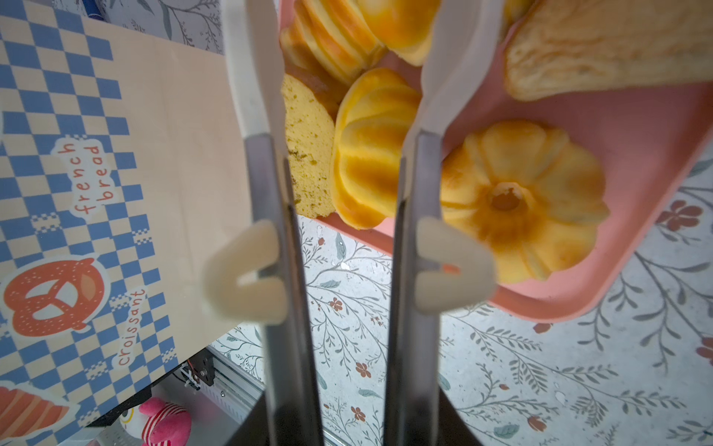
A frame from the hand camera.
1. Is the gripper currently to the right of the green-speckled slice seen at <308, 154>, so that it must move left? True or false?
true
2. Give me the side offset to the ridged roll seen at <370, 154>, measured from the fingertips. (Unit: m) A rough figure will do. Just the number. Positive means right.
+0.01
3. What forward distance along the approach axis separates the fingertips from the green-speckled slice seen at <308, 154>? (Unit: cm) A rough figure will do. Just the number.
13
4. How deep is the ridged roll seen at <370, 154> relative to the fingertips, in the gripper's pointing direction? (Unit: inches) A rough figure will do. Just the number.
3
